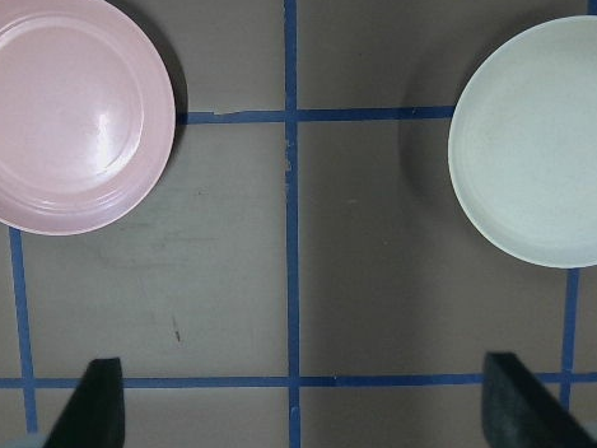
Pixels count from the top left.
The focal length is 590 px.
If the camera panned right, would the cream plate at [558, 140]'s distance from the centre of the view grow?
No

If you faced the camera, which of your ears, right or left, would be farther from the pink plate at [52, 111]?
Left

